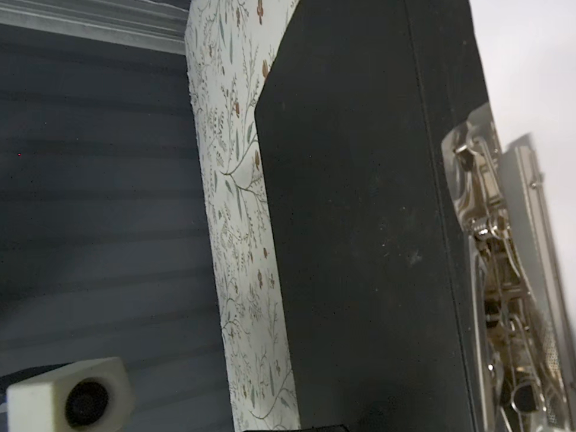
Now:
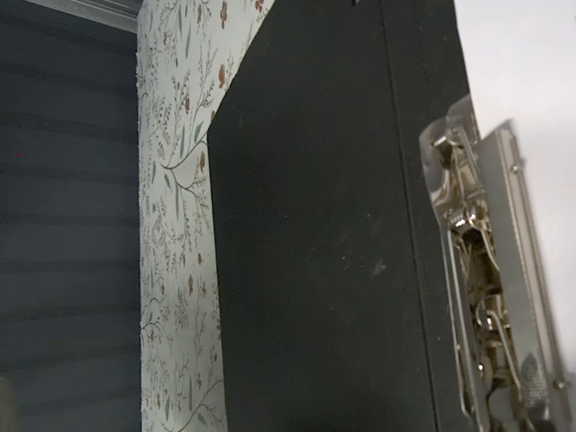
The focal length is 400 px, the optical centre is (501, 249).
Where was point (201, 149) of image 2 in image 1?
[254, 148]
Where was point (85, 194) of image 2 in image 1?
[160, 210]
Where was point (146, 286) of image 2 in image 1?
[222, 288]
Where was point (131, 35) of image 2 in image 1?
[181, 57]
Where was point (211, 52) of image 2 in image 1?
[253, 51]
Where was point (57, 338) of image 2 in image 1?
[154, 342]
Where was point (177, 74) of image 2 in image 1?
[225, 82]
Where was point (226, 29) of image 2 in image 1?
[264, 24]
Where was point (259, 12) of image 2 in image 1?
out of view
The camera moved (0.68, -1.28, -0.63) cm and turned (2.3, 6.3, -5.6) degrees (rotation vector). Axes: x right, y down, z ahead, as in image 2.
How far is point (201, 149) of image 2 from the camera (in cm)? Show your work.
Same point in image 1: (254, 148)
Lens distortion: small, but non-square pixels can throw off triangulation
Depth by eye: about 32.5 cm
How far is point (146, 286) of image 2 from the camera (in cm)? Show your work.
Same point in image 1: (222, 288)
Lens distortion: small
Without the rotation = (222, 288) rotated by (-2.3, -6.3, 5.6) degrees = (146, 276)
Parallax in y = 276 - 286 = -10 px
Pixels from centre = 276 - 249 = 27 px
Depth = (focal length * move down - pixels from centre * move ahead) / parallax = (400 * (-1.28) - 27 * (-0.63)) / (-10) = (-512 - (-17.01)) / (-10) = -494.99 / (-10) = 49.5 cm
